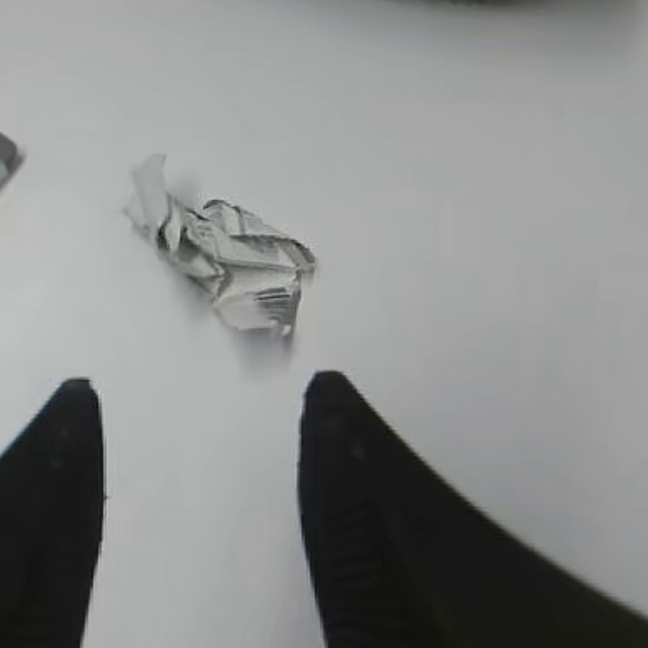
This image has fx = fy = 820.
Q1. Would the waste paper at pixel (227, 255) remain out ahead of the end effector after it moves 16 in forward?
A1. no

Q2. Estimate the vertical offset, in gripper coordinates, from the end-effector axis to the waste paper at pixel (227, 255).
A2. 1.8 in down

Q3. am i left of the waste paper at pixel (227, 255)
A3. yes

